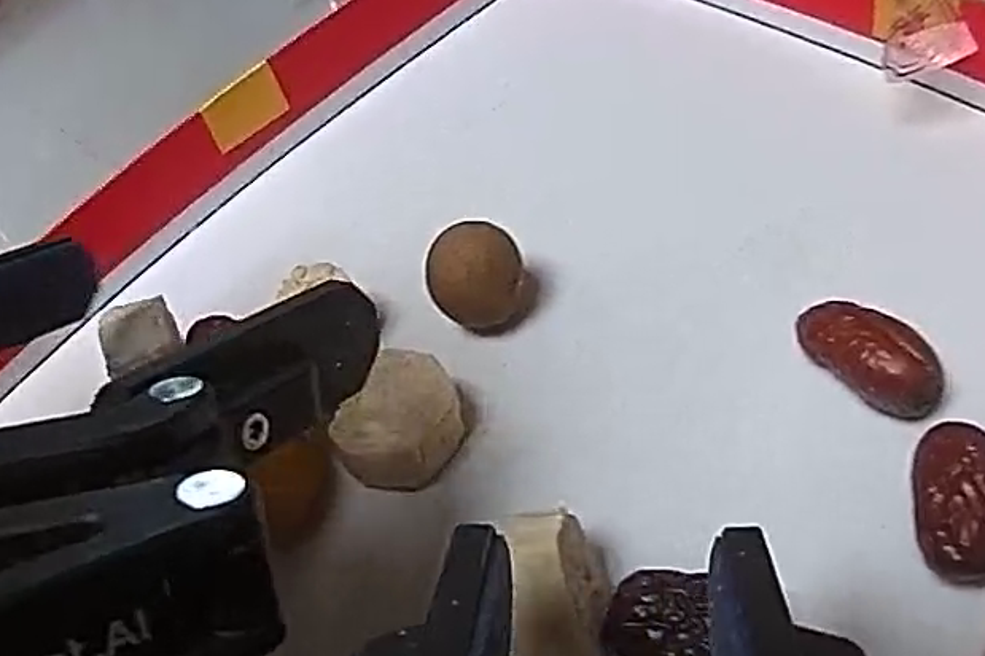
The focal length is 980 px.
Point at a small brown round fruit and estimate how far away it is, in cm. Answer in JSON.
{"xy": [473, 268], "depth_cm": 20.1}
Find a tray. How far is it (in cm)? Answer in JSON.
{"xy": [667, 96], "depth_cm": 25.9}
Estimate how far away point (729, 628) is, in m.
0.103
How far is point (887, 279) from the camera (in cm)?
20.4
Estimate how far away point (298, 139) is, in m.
0.277
